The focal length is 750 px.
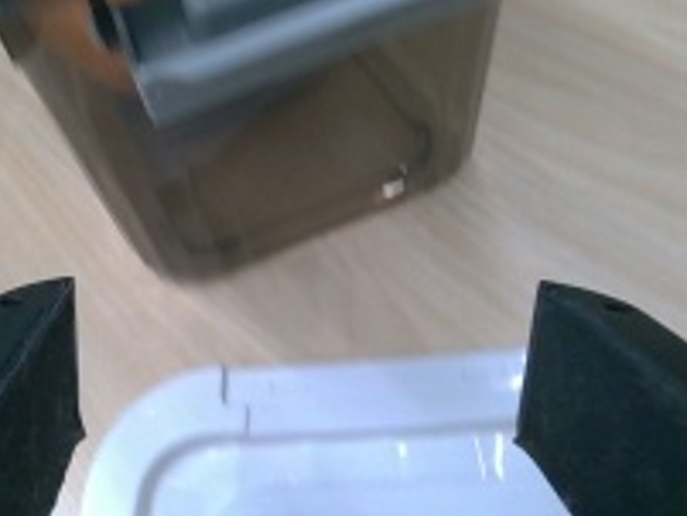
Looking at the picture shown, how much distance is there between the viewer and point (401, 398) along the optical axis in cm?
20.8

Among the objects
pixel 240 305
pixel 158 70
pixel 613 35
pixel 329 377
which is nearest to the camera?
pixel 158 70

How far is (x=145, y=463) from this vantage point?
0.639 feet

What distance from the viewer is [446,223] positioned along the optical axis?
258 millimetres

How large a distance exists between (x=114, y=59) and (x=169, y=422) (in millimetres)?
100

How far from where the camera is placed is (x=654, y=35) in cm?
31.1

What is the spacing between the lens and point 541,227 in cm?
25.4

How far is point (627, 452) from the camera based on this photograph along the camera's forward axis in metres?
0.085

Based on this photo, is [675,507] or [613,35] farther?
[613,35]

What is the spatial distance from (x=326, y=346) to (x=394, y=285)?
0.102ft

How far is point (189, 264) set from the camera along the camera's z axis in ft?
0.788

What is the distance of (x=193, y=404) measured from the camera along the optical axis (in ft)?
0.678

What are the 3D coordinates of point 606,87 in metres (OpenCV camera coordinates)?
(0.096, -0.063, 0.295)

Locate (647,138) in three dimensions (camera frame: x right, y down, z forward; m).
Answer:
(0.103, -0.041, 0.276)

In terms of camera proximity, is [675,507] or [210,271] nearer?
[675,507]

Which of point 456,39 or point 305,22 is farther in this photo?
point 456,39

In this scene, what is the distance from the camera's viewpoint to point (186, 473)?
0.194 m

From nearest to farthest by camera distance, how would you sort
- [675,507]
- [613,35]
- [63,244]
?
[675,507], [63,244], [613,35]

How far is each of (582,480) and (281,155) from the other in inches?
5.68

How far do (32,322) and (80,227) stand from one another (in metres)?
0.202

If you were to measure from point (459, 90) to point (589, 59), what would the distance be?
0.097 meters

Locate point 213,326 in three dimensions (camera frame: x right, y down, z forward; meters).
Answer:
(-0.043, 0.022, 0.238)
